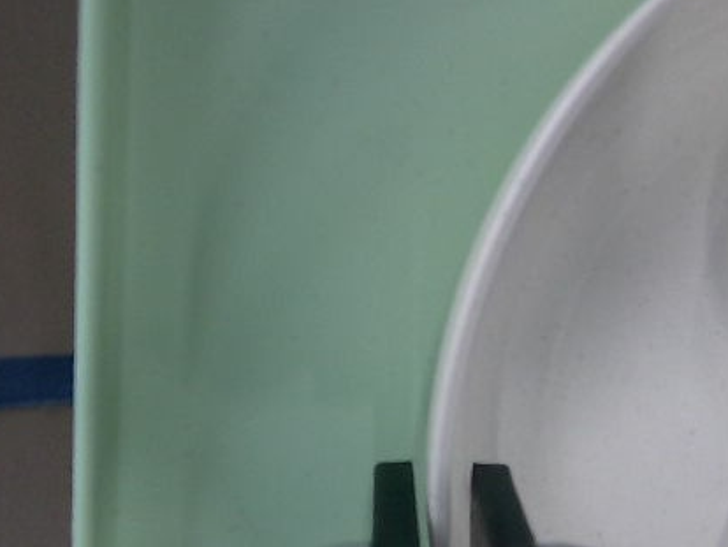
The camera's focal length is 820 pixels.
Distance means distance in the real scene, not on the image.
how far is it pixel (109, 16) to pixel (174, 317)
52 millimetres
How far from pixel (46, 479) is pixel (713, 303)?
147 millimetres
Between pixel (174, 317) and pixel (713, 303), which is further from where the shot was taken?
pixel (713, 303)
